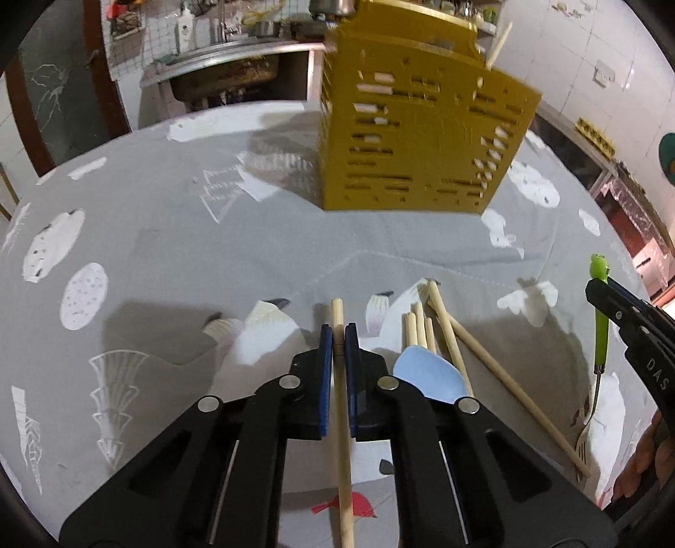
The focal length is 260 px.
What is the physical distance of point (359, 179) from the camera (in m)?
0.174

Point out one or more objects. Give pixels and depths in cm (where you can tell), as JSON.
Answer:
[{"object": "yellow perforated utensil holder", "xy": [418, 139], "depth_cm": 14.9}, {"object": "pale blue spoon", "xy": [430, 375], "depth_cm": 11.0}, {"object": "sink", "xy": [228, 72], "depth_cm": 67.5}, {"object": "wooden chopstick", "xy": [343, 422]}]

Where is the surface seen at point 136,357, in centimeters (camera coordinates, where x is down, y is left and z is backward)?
(5.4, 12.2, -11.7)

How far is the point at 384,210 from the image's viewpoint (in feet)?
0.657

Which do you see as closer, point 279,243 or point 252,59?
point 279,243

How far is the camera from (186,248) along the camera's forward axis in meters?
0.162

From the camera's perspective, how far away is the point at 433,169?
17.1 centimetres

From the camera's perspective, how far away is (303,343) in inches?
5.45

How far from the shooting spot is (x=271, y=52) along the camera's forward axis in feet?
2.102

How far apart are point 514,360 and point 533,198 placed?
0.218m

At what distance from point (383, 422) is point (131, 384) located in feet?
0.474

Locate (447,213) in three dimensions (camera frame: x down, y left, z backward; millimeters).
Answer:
(-48, -95, -208)

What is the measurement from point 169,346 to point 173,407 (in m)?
0.037

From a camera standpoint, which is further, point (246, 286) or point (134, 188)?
point (134, 188)

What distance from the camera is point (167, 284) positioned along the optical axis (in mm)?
145

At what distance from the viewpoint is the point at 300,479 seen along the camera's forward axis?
9.6 centimetres

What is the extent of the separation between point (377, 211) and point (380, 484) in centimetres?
18.4

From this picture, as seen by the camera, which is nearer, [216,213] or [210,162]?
[216,213]
